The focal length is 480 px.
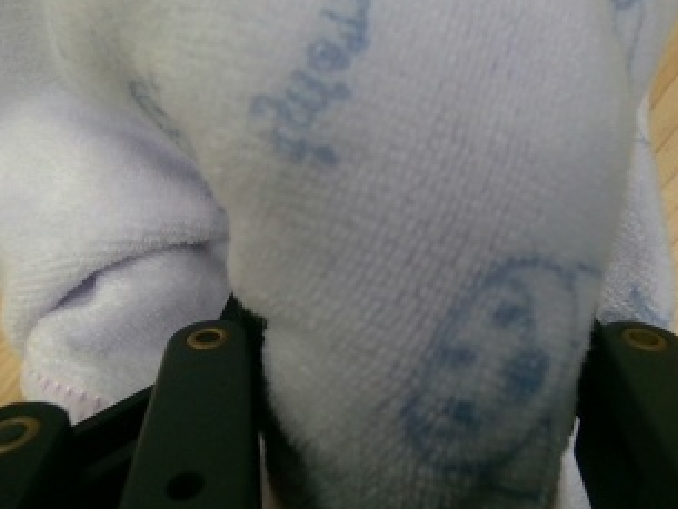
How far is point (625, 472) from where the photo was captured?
0.206ft

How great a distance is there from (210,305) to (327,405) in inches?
1.89

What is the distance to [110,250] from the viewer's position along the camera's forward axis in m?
0.098

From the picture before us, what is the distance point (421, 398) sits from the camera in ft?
0.217

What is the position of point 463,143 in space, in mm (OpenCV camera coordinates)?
(16, -14, 61)

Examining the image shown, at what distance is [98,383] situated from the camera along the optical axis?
0.099 metres

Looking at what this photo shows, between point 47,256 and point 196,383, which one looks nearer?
point 196,383

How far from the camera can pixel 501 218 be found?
63mm

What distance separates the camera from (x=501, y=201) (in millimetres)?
62

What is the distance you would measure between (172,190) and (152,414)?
0.052 m

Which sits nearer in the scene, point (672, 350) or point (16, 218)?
point (672, 350)

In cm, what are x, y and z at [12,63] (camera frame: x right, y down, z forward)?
(-6.9, -4.0, 10.1)

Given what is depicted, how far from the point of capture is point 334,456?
0.230 feet

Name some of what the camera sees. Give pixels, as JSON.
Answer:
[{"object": "cloth", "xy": [410, 210]}]

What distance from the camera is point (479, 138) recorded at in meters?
0.062
